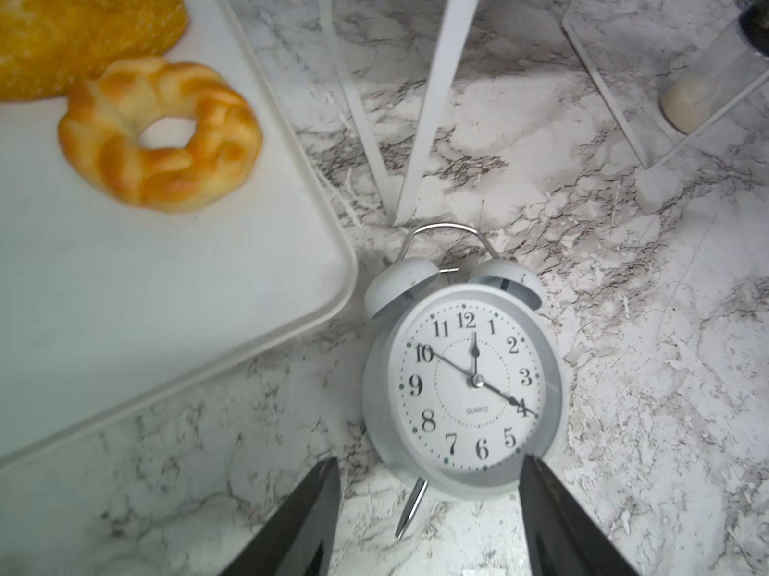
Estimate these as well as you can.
The white tray located at column 112, row 301 is on the left or the right of the end effector? Answer: Left.
how far forward must the claw go to be level with the white tray located at column 112, row 301
Give it in cm. Answer: 9.0 cm.
